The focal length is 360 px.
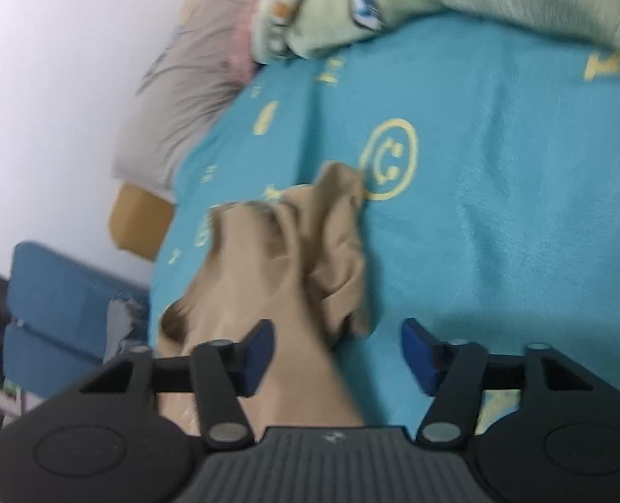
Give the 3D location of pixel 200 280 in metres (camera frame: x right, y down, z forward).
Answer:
(-0.145, 0.039, 0.465)

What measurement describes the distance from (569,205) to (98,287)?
1363mm

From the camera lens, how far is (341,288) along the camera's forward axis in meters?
0.221

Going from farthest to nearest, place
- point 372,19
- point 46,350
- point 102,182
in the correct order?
1. point 46,350
2. point 102,182
3. point 372,19

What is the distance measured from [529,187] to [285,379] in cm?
17.2

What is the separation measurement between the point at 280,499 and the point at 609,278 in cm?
14.3

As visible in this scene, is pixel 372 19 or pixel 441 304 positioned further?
pixel 372 19

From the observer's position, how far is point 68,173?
3.248 feet

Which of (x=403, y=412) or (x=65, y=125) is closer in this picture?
(x=403, y=412)

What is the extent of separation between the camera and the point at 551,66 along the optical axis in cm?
15.3

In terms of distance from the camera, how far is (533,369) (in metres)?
0.071

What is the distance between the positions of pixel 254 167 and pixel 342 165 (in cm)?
24.3

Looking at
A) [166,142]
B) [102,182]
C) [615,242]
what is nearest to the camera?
[615,242]

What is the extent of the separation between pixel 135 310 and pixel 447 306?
1112 millimetres

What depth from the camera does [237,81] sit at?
0.799m

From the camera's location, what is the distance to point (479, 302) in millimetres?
163

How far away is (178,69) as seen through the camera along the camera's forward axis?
0.783 m

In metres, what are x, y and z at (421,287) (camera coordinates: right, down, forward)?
(0.063, 0.021, 0.198)

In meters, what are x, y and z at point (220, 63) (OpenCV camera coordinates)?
(-0.223, -0.450, 0.781)

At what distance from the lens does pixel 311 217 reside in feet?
0.911

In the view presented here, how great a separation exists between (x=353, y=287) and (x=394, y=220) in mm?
59

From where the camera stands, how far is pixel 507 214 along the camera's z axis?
164 mm
